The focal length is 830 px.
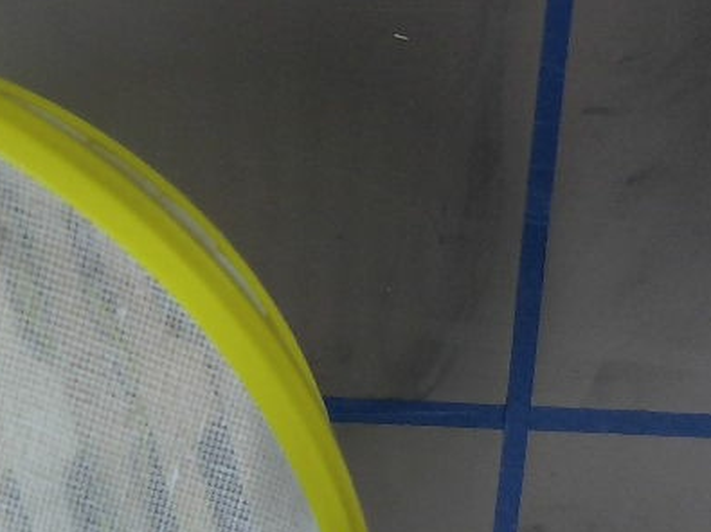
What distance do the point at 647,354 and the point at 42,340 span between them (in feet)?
0.824

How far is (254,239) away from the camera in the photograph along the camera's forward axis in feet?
1.014

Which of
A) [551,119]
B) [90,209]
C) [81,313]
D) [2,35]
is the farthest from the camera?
[551,119]

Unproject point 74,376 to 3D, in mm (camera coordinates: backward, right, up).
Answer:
(-158, -55, -21)

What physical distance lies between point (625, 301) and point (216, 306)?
0.797 feet

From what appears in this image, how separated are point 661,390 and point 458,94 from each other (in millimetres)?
143

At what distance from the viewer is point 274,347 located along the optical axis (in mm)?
128

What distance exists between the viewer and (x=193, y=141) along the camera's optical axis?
0.303m

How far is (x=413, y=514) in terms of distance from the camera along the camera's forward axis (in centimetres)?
32.8

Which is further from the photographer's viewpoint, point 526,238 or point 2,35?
point 526,238

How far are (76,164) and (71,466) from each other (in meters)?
0.072

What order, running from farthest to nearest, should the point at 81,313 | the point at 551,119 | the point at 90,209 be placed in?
the point at 551,119, the point at 81,313, the point at 90,209

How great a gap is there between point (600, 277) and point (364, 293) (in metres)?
0.092

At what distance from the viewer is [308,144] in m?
0.309

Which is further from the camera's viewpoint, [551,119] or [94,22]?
[551,119]

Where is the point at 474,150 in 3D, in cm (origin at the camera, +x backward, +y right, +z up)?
(-31.7, 4.4, 4.3)

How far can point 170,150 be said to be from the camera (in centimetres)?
30.2

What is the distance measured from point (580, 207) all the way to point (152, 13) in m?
0.174

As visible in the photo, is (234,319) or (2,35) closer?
(234,319)

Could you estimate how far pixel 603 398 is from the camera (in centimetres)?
33.4

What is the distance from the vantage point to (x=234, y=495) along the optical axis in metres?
0.159

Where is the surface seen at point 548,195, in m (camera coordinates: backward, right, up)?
(-0.323, 0.073, 0.027)

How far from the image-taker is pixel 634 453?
1.110ft
